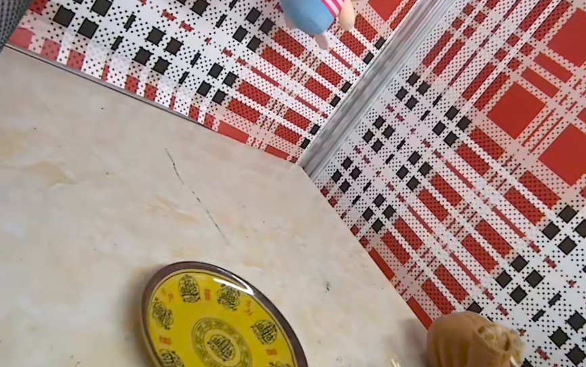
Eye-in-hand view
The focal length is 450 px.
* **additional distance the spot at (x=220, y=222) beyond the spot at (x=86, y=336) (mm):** 224
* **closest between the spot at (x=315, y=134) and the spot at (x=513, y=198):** spot at (x=513, y=198)
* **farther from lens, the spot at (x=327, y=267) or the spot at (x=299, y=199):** spot at (x=299, y=199)
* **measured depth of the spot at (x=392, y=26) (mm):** 856
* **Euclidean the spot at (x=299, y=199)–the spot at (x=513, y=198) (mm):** 347
